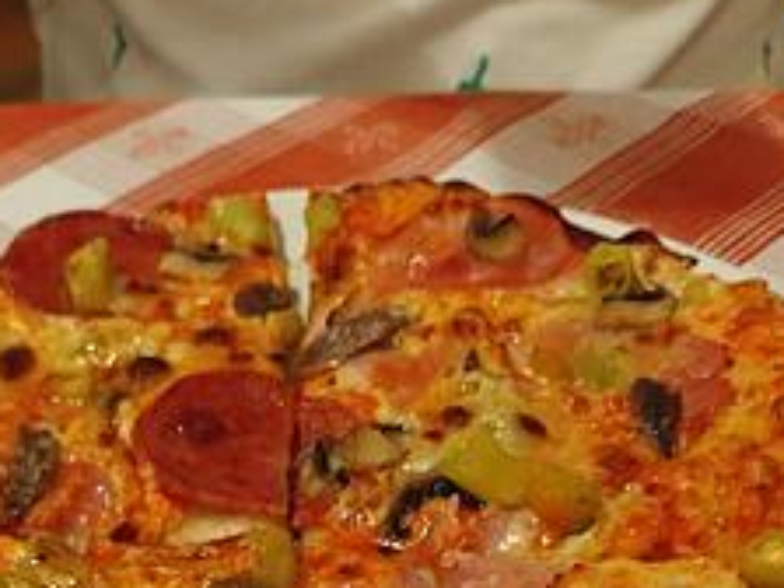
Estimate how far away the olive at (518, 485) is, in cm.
21.5
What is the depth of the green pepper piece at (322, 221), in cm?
31.6
